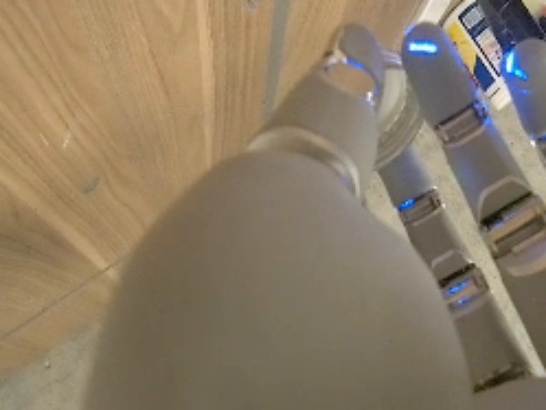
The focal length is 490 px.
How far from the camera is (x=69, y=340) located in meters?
0.96

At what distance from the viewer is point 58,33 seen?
34.7cm

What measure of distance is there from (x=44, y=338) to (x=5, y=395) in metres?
0.15

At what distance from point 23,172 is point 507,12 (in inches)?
22.27

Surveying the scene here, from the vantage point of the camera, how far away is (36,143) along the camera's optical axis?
427 mm

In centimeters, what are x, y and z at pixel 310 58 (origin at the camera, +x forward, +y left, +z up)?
(59.6, -4.9, 15.6)

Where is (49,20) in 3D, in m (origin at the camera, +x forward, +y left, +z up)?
(0.337, 0.119, 0.094)

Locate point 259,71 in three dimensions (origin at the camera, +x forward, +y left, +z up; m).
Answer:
(0.549, 0.007, 0.127)

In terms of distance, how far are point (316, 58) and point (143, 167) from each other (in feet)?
0.74

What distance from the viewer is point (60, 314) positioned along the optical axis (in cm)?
81.0

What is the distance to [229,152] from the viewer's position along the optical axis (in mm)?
688

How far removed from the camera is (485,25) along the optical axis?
961 mm

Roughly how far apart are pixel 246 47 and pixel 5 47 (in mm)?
204

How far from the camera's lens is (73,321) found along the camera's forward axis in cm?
88.8

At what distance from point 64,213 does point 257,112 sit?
0.23 meters

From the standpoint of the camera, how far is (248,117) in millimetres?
637

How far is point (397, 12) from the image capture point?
65.4 centimetres
